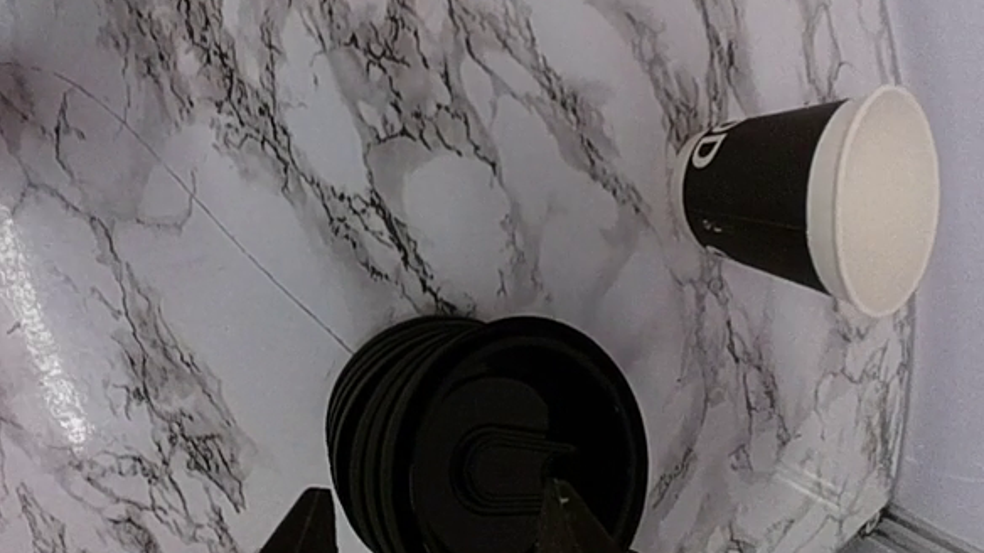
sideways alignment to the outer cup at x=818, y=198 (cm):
right 13.3
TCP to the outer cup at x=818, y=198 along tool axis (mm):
94
